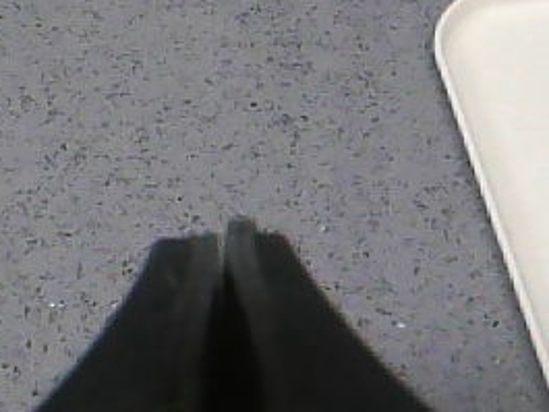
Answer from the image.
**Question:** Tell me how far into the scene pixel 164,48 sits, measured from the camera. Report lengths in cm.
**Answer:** 47.7 cm

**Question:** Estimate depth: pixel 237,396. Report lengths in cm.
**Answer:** 10.4 cm

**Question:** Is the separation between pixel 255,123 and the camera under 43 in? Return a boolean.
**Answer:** True

